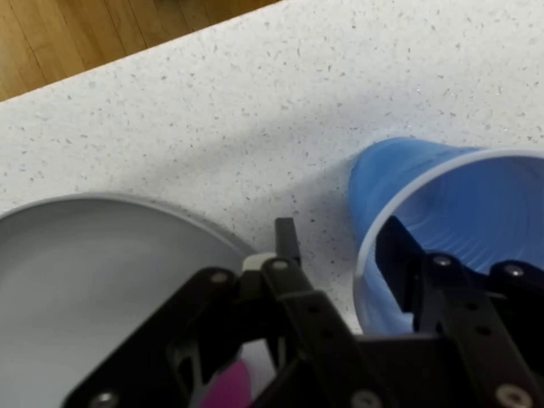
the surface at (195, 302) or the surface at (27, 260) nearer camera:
surface at (195, 302)
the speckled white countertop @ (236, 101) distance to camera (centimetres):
23.9
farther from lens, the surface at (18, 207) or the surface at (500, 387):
surface at (18, 207)
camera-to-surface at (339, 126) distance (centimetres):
24.1
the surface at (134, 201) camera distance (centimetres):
24.5
